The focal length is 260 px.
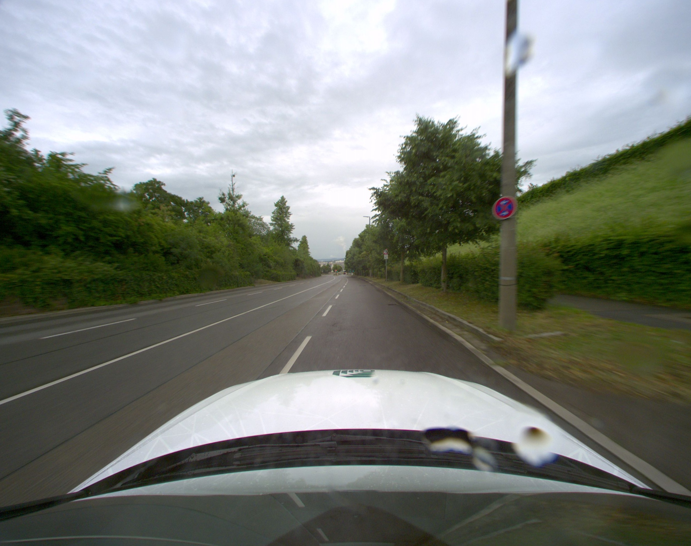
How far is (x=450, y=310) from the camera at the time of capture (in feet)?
25.8

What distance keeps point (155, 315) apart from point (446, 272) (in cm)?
1143

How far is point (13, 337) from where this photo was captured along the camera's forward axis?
6210mm

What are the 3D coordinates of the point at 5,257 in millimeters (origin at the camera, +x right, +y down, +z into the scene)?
(-12121, -484, 9093)

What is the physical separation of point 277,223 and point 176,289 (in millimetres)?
40148

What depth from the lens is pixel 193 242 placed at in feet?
60.1

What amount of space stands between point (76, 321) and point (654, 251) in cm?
1681

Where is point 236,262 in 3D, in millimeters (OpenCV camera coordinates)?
(-10865, -869, 24598)

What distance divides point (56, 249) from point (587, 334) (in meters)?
17.6

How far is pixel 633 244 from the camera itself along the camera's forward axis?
7125 mm

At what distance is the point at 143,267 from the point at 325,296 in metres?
10.4

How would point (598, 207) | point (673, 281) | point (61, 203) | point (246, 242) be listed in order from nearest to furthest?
point (673, 281)
point (61, 203)
point (598, 207)
point (246, 242)

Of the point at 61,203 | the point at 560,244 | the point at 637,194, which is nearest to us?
the point at 560,244

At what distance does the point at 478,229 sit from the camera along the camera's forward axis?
31.3 ft

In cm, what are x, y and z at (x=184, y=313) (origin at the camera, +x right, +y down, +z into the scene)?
(-645, 160, 1005)

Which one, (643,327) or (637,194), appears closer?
(643,327)

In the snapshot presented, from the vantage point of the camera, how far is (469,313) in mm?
6799

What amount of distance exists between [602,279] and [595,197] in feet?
34.7

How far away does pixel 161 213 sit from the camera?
21.5m

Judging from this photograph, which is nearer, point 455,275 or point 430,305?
point 430,305

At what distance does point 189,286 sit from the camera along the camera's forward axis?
58.7 feet

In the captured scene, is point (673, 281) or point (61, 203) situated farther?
point (61, 203)

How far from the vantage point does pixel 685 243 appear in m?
5.93
